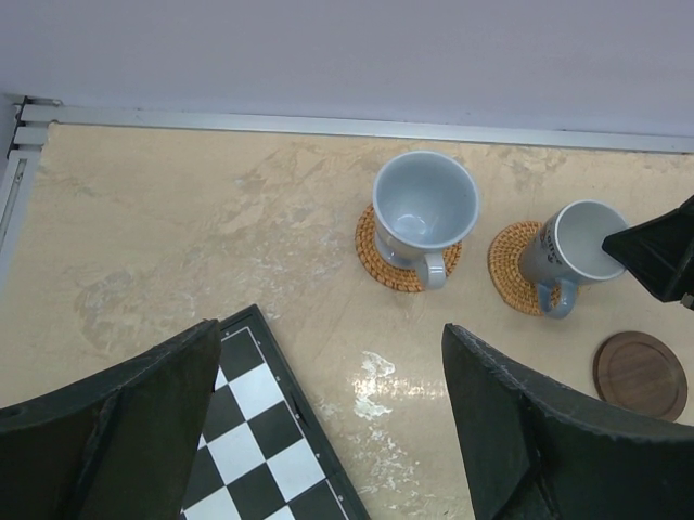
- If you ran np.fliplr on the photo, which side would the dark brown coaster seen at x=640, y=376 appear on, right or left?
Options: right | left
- left
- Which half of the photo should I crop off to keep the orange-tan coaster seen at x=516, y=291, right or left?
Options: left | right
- left
